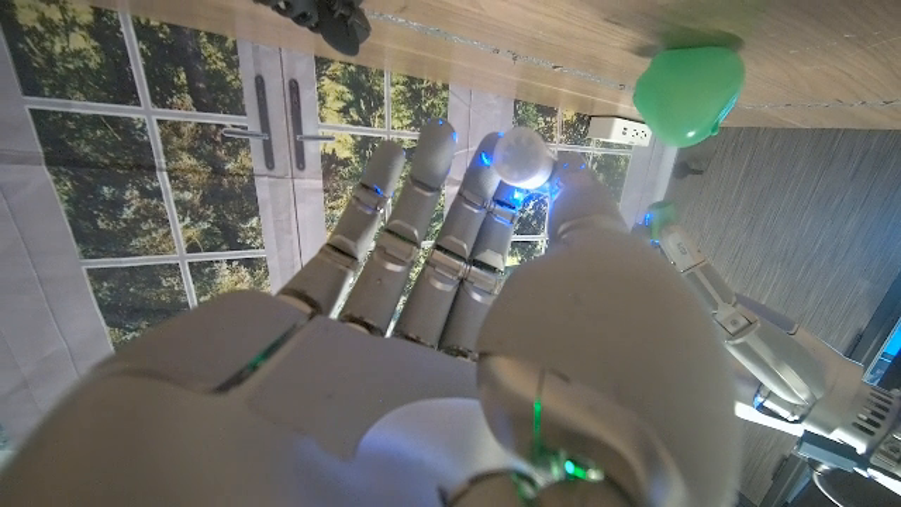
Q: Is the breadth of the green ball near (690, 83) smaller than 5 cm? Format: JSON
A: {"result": false}
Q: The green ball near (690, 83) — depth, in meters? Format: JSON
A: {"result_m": 0.245}
